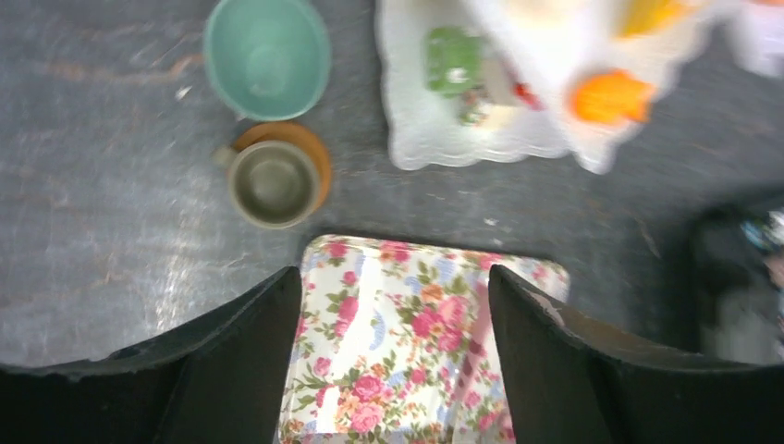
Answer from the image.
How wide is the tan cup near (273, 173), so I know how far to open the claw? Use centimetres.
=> 7.3 cm
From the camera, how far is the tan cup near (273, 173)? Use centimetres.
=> 35.4 cm
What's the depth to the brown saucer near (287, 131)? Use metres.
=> 0.350 m
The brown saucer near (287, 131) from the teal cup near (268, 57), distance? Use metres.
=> 0.064 m
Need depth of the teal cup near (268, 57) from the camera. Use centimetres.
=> 34.3 cm
